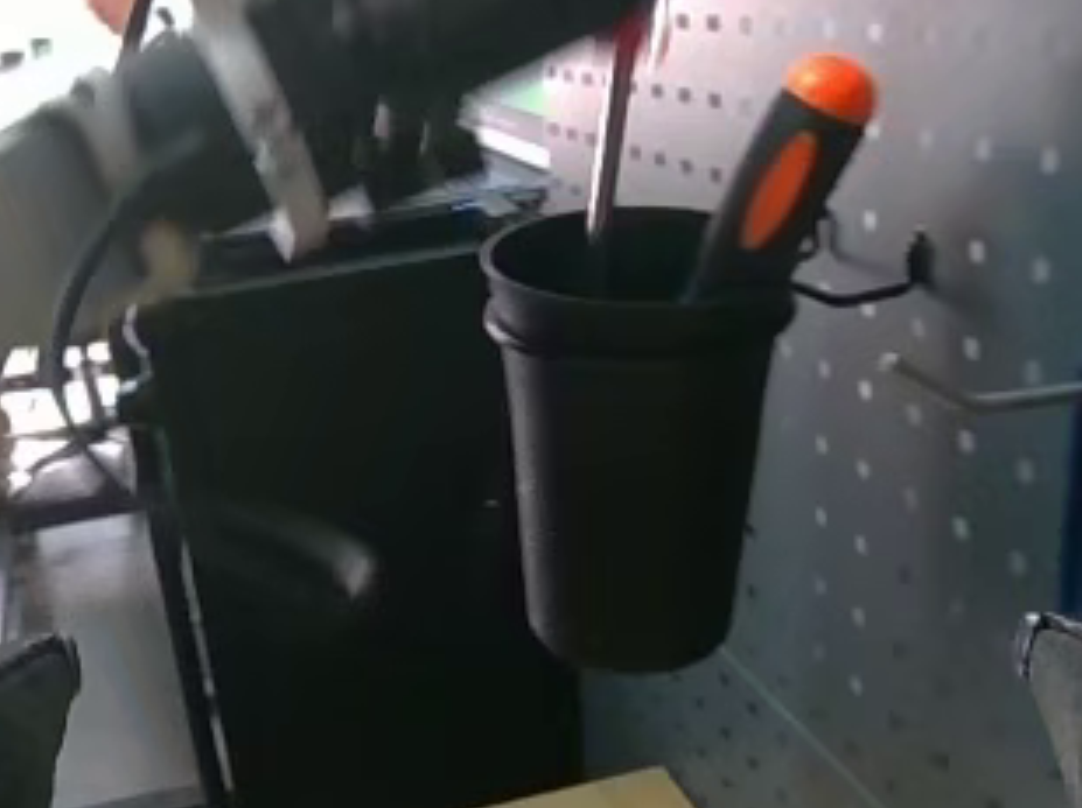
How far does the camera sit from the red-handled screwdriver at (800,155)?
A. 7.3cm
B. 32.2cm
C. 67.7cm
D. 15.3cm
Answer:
B
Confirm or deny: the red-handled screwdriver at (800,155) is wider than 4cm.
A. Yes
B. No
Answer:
B
